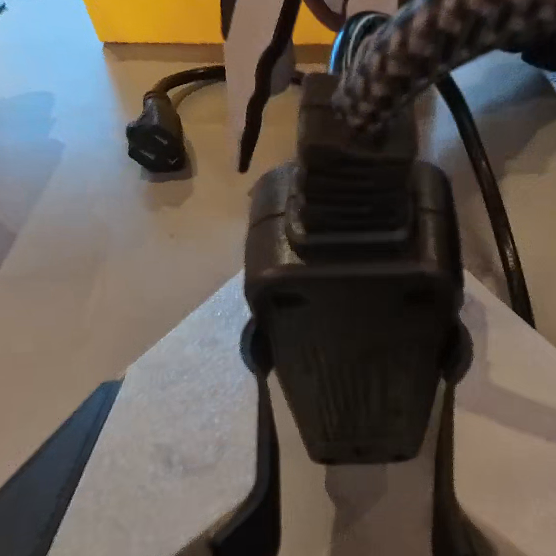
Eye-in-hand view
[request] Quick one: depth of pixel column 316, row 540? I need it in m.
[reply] 0.169 metres
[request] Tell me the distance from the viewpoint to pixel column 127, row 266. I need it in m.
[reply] 0.277 metres
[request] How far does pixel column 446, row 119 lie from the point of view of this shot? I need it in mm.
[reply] 370 millimetres
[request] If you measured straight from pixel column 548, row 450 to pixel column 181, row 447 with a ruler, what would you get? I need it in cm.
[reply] 5.5 centimetres
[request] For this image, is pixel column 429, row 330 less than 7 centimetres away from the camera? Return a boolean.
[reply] false
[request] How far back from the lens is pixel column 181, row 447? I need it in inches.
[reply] 3.2 inches
